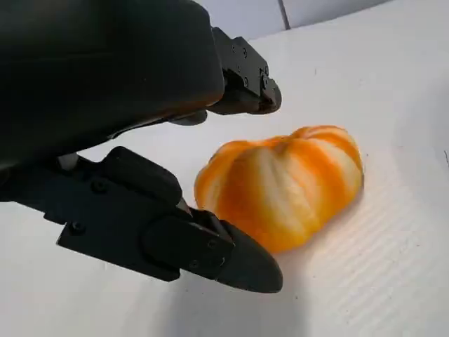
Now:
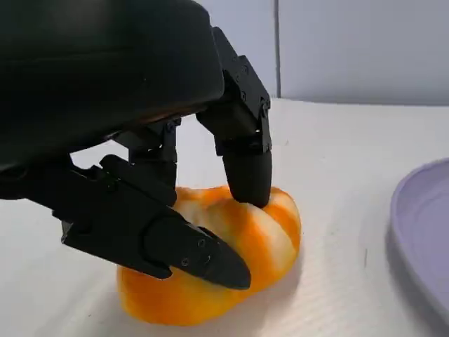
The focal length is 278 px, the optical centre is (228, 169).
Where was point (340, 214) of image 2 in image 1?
[400, 125]
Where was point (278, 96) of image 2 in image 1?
[288, 28]
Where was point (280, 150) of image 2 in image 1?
[312, 82]
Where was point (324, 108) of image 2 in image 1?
[343, 23]
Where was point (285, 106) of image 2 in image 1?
[300, 36]
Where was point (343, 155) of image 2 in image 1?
[381, 64]
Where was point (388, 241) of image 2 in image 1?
out of view
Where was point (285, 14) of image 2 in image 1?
out of view
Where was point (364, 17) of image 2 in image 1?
out of view
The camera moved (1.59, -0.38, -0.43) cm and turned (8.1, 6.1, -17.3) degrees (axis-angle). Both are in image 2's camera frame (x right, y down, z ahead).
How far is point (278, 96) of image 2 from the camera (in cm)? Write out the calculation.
Match in image 1: (288, 28)
Lens distortion: small
Without the rotation = (288, 28) rotated by (-8.1, -6.1, 17.3) degrees = (286, 94)
Disparity in x = 286 - 278 = 8 px, too small to triangulate
Depth ~ 49.4 cm
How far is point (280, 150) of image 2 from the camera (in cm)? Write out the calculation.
Match in image 1: (312, 82)
Lens distortion: small
Without the rotation = (312, 82) rotated by (-8.1, -6.1, 17.3) degrees = (294, 148)
Disparity in x = 294 - 280 = 14 px
Pixels from centre = 294 - 228 = 66 px
Depth = (focal length * move right - pixels from centre * move ahead) / disparity = (278 * 1.59 - 66 * (-0.43)) / 14 = (442.02 - (-28.38)) / 14 = 470.4 / 14 = 33.6 cm
